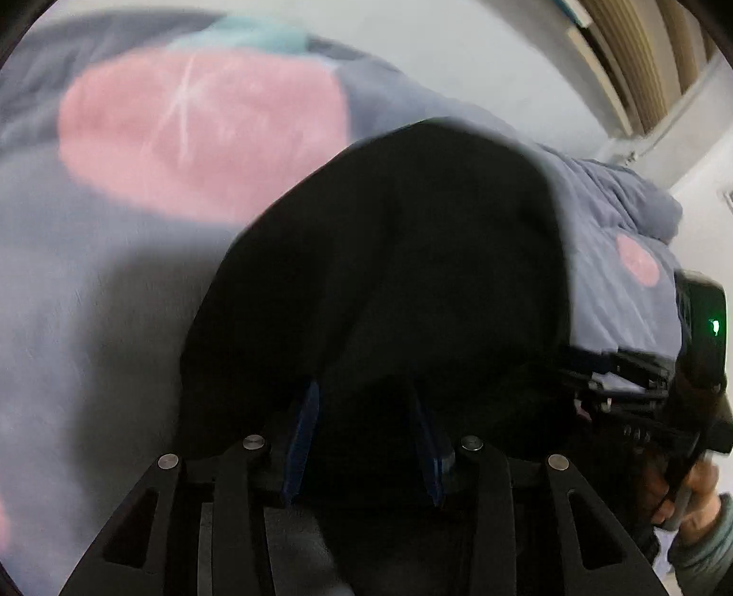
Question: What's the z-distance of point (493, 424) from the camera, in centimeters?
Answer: 14.5

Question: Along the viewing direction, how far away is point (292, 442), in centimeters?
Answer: 7.7

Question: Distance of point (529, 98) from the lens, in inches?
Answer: 13.7

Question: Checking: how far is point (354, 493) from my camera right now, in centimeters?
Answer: 10.0

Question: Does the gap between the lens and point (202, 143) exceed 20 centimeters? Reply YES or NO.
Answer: NO.

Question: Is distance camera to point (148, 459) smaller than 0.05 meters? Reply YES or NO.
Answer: NO.

